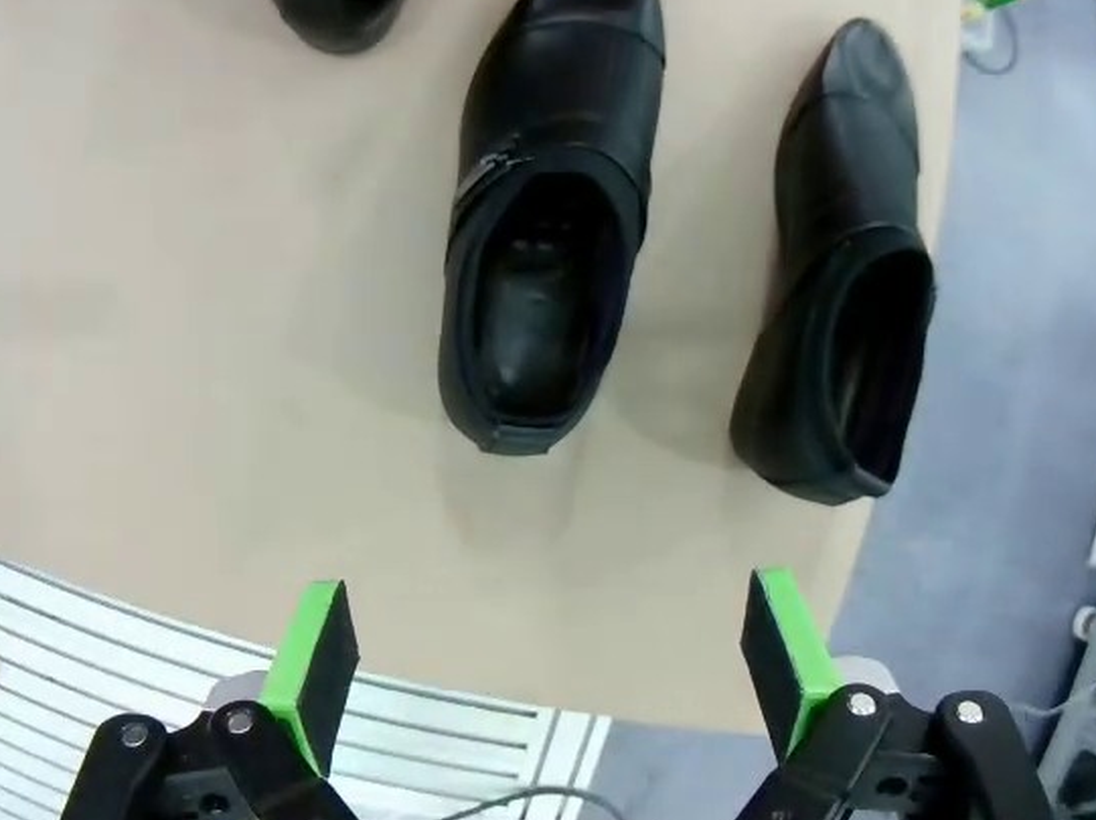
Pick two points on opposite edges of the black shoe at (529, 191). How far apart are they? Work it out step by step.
Real size ≈ 7.8 cm
Edges: (461, 183), (644, 205)
Apparent size = √((644 - 461)² + (205 - 183)²) = 184 px
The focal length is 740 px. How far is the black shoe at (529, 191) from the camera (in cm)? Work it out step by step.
Depth = focal length × real size / apparent size = 740 × 7.8 / 184 = 31.4 cm
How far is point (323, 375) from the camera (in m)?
0.365
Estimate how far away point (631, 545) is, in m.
0.393
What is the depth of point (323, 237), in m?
0.360
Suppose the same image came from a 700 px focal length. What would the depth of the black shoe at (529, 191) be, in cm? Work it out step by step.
Depth = focal length × real size / apparent size = 700 × 7.8 / 184 = 29.7 cm
